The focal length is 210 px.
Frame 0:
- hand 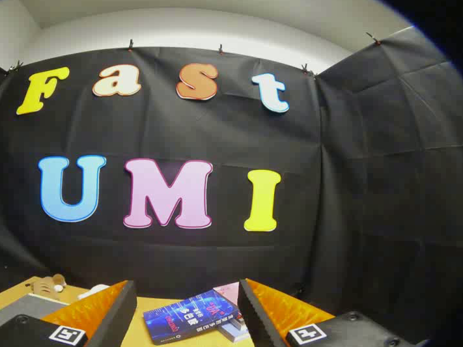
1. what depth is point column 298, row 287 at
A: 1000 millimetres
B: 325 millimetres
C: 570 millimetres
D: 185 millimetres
A
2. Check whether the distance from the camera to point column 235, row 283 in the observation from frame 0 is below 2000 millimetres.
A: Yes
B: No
A
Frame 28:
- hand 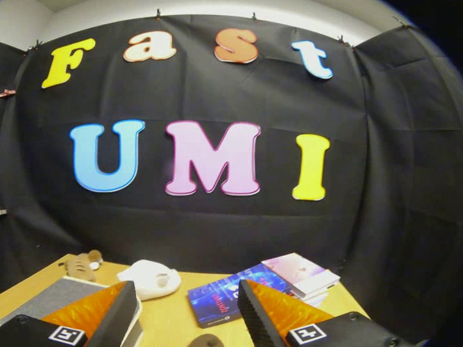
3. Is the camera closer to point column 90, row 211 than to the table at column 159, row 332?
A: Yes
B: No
B
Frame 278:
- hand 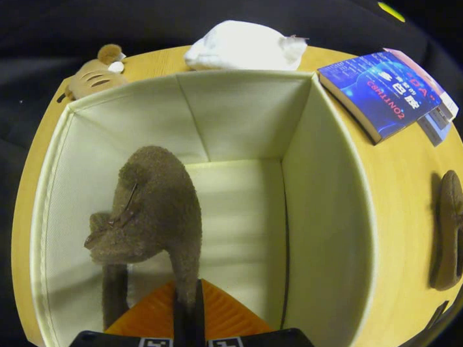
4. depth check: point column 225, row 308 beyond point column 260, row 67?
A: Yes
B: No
B
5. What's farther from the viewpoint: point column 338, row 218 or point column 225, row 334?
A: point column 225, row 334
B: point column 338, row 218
B
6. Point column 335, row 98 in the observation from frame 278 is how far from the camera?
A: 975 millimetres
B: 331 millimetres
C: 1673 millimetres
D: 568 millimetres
B
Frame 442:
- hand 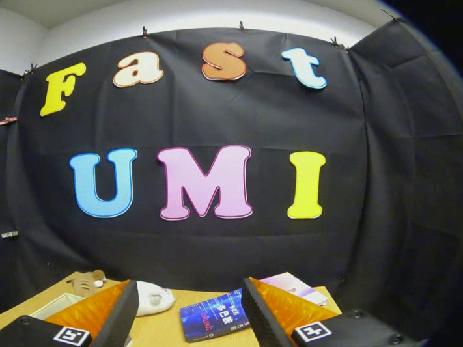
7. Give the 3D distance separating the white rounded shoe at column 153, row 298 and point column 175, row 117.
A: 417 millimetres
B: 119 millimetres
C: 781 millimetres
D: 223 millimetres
C
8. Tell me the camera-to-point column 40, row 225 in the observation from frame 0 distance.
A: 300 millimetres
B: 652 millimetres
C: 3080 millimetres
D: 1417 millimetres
B
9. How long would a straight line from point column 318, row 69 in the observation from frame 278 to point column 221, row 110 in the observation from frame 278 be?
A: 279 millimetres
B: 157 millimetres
A
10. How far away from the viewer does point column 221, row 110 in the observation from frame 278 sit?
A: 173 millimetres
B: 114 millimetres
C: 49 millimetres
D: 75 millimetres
A
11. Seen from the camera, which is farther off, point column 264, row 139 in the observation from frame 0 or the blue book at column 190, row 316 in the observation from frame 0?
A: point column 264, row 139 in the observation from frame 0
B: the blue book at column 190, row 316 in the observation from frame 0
A
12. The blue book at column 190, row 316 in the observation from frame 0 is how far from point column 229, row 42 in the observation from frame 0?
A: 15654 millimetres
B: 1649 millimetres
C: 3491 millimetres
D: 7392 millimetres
B
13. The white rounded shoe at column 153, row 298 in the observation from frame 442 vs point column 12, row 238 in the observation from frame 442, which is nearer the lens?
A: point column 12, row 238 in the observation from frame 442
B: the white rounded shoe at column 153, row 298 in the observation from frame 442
B
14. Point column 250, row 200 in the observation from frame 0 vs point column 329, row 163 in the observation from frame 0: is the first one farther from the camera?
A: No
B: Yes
A
